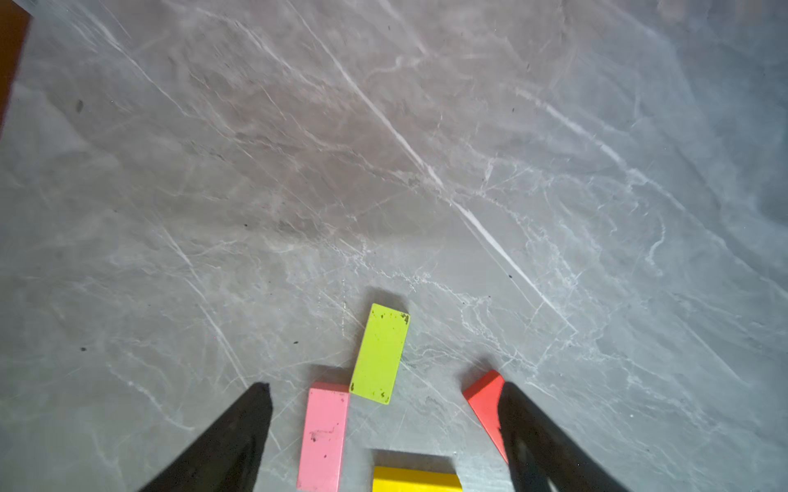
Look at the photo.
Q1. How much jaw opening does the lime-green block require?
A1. Just about 1.2 in.

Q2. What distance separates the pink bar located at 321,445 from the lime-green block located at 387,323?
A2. About 3.5 in, straight-line.

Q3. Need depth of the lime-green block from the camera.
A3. Maybe 8.0 in.

